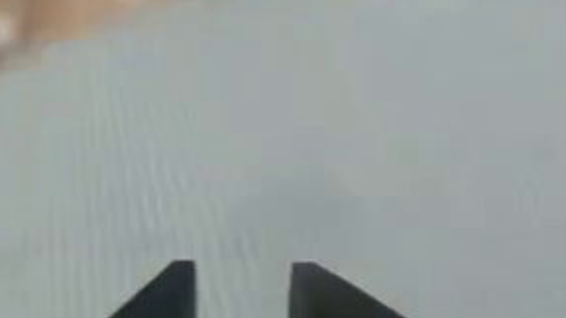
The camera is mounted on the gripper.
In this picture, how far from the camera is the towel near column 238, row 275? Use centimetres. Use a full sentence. The towel near column 238, row 275 has a depth from the camera of 26.2 cm.
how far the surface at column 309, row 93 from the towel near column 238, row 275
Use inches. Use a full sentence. Taking depth into account, the surface at column 309, row 93 and the towel near column 238, row 275 are 4.7 in apart.
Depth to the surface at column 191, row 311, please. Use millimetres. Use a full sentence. In this image, the depth of the surface at column 191, row 311 is roughly 88 mm.
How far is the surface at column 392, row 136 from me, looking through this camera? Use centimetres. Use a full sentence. From the viewpoint of this photo, the surface at column 392, row 136 is 30.2 cm away.
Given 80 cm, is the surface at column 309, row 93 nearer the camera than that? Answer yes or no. Yes
